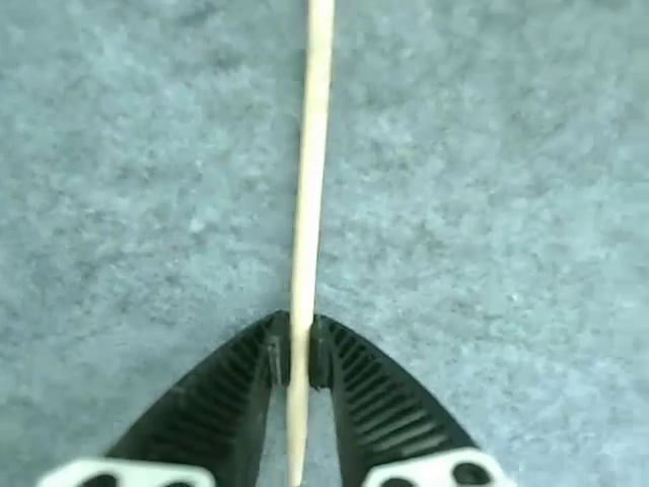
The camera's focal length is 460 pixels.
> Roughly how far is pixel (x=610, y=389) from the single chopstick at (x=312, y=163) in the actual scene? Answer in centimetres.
approximately 11.5 cm
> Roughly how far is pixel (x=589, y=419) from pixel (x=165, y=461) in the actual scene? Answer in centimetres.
approximately 12.8 cm
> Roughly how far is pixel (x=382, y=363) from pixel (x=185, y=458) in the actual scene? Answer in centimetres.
approximately 4.4 cm
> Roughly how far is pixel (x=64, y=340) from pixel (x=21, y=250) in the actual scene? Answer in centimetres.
approximately 2.5 cm
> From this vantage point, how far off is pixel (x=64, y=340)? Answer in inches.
approximately 4.6 in
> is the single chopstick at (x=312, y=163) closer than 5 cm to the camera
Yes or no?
no
